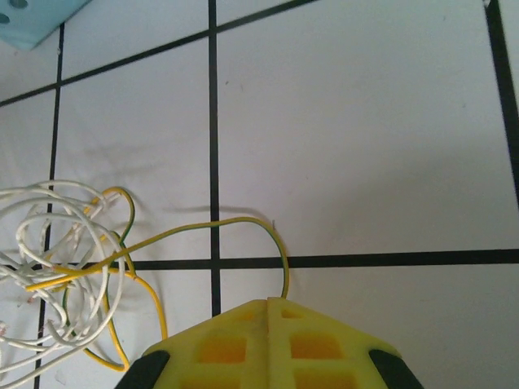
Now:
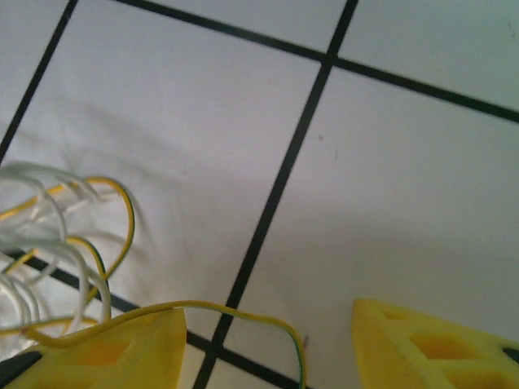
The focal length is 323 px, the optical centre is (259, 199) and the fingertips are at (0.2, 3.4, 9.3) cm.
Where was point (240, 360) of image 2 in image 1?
[236, 262]
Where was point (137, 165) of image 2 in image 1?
[125, 169]
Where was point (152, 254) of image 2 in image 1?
[153, 220]
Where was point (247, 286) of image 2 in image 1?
[219, 206]
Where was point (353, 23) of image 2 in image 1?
out of view
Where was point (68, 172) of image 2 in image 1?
[90, 187]
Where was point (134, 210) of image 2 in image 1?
[132, 199]
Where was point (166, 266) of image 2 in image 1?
[164, 223]
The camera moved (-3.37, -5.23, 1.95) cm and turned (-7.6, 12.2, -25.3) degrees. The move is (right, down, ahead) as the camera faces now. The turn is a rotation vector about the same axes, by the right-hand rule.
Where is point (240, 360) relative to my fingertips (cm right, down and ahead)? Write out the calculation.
In image 1: (236, 262)
Lens distortion: small
With the camera's turn undone = (236, 262) rotated by (7.6, -12.2, 25.3) degrees = (151, 190)
Disparity in y = 190 - 360 = -170 px
Pixels from centre = 190 - 199 = -9 px
Depth = (focal length · move down - pixels from centre · move ahead) / disparity = (323 · (-5.23) - (-9) · 1.95) / (-170) = (-1689.29 - (-17.55)) / (-170) = -1671.74 / (-170) = 9.8 cm
Right of the camera = (x - centre x) · depth / focal length = (240 - 259) · 9.8 / 323 = -0.6 cm
Down from the camera = (y - centre y) · depth / focal length = (360 - 199) · 9.8 / 323 = 4.9 cm
From the fingertips = (right, down, depth) - fingertips = (-0.6, 4.9, 9.8) - (0.2, 3.4, 9.3) = (-0.8, 1.5, 0.5) cm
Is that point where the fingertips would close? maybe
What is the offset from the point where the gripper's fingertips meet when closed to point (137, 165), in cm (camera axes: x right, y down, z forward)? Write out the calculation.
In image 1: (125, 169)
Lens distortion: small
With the camera's turn undone = (125, 169) rotated by (7.6, -12.2, 25.3) degrees = (72, 40)
Disparity in y = 40 - 165 = -125 px
Pixels from centre = 40 - 199 = -159 px
Depth = (focal length · move down - pixels from centre · move ahead) / disparity = (323 · (-5.23) - (-159) · 1.95) / (-125) = (-1689.29 - (-310.05)) / (-125) = -1379.24 / (-125) = 11.0 cm
Right of the camera = (x - centre x) · depth / focal length = (137 - 259) · 11.0 / 323 = -4.2 cm
Down from the camera = (y - centre y) · depth / focal length = (165 - 199) · 11.0 / 323 = -1.2 cm
From the fingertips = (right, down, depth) - fingertips = (-4.2, -1.2, 11.0) - (0.2, 3.4, 9.3) = (-4.4, -4.6, 1.7) cm
Is that point where the fingertips would close? no
